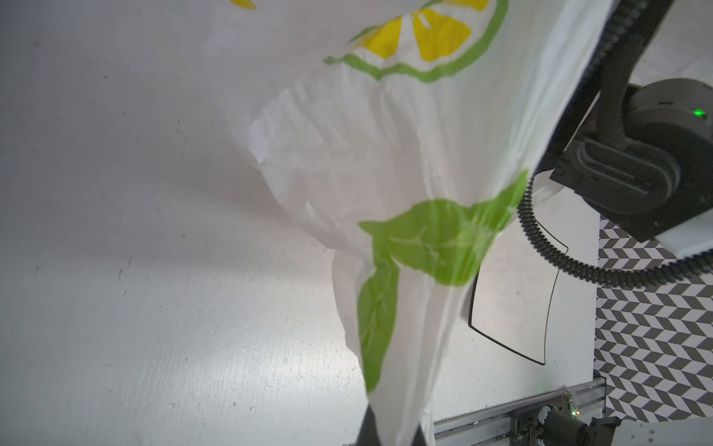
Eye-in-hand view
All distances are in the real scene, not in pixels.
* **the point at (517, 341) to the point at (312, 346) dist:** 14.4 inches
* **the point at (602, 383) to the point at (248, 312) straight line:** 33.9 inches
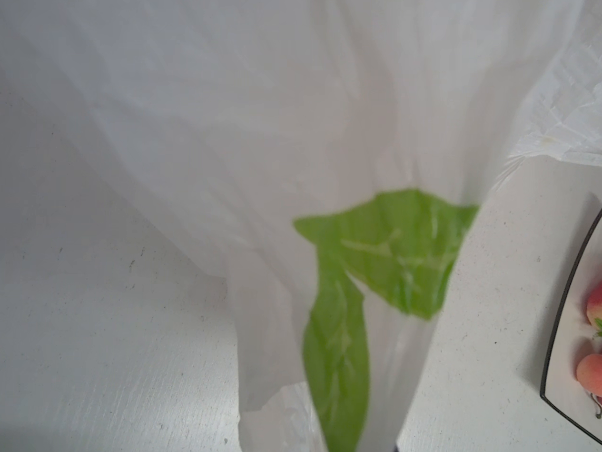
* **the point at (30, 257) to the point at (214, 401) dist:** 5.4 inches
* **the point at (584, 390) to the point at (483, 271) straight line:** 6.8 inches
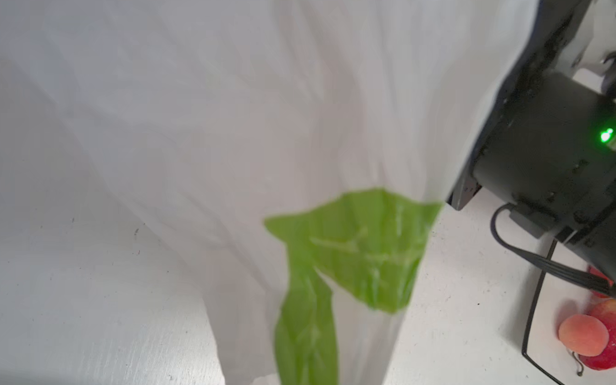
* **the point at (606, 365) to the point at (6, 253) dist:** 21.1 inches
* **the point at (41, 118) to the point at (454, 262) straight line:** 13.6 inches
